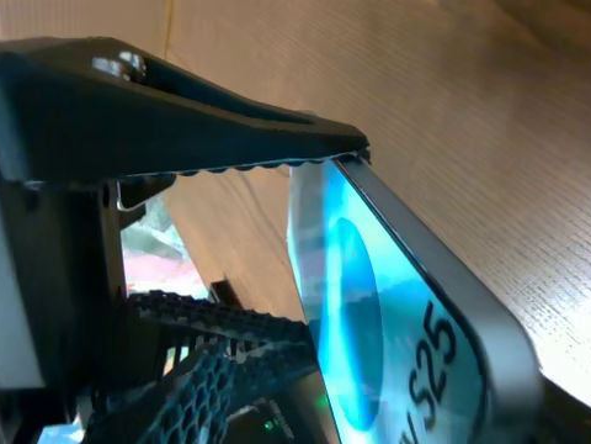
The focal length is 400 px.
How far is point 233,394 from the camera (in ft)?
0.437

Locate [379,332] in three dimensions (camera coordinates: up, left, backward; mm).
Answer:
(-22, -17, -78)

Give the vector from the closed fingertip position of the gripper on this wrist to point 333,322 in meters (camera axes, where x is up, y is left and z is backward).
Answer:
(0.007, -0.004, -0.015)

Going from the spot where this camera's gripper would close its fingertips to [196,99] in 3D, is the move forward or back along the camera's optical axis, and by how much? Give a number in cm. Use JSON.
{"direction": "forward", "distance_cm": 1.8}

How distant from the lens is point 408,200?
0.274 metres

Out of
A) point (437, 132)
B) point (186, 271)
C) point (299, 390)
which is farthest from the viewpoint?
point (186, 271)

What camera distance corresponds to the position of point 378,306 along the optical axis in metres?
0.078

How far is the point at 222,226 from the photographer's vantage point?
540 millimetres

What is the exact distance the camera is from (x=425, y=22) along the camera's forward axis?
0.819 ft

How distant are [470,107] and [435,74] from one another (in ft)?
0.116

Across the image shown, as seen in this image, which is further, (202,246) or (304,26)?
(202,246)

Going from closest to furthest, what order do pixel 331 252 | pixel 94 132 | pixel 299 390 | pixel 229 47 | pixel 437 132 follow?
pixel 94 132 → pixel 331 252 → pixel 437 132 → pixel 299 390 → pixel 229 47

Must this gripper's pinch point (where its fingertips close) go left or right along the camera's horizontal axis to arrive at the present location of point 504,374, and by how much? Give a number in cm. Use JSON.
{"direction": "right", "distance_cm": 1.8}

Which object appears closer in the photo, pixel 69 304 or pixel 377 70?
pixel 69 304

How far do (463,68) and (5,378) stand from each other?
9.77 inches

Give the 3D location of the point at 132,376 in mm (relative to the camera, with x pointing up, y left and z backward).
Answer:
(-50, 52, -133)

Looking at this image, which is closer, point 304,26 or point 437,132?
point 437,132

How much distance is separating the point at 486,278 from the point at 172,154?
20.7cm

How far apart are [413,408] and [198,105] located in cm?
7.3

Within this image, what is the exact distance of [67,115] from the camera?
70mm

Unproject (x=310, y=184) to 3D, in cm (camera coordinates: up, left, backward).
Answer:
(1.2, -0.5, -12.4)

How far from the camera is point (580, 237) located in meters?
0.185

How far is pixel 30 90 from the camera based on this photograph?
67mm

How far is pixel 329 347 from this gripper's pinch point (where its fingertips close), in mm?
20

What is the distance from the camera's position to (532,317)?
20.8 cm

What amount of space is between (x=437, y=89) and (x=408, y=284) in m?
0.217

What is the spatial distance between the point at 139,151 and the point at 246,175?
1.296 ft
